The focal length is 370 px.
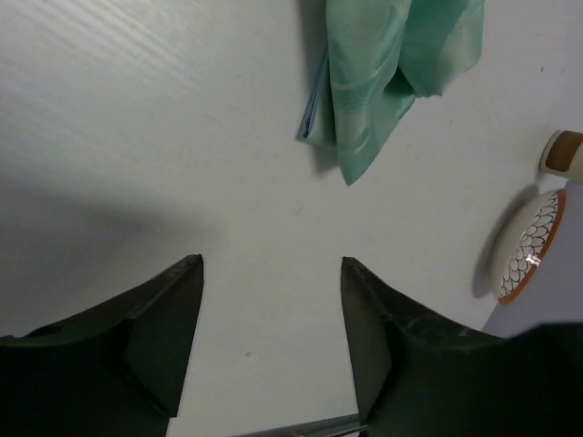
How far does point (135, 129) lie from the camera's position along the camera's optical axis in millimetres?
172

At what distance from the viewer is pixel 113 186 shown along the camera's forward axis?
176 mm

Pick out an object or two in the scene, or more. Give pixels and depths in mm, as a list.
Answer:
- cloth (386, 67): 211 mm
- plate (530, 251): 645 mm
- cup (567, 154): 539 mm

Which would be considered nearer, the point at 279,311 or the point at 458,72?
the point at 458,72

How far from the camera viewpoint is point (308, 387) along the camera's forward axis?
375 millimetres

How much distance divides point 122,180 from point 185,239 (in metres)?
0.051

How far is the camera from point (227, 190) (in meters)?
0.219

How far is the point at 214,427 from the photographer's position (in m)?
0.301

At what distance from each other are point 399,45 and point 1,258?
22.6 centimetres

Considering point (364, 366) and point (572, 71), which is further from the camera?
point (572, 71)

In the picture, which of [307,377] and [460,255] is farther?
[460,255]

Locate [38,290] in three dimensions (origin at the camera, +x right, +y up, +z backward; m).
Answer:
(-0.120, -0.034, -0.172)

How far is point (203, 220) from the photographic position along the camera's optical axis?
217 millimetres

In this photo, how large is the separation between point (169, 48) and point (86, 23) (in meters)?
0.035

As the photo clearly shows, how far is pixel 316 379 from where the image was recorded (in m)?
0.378

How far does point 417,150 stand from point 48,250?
11.30 inches

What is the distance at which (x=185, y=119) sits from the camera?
0.186 metres

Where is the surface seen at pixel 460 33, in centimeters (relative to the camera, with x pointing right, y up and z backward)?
(10.0, 10.9, -22.2)
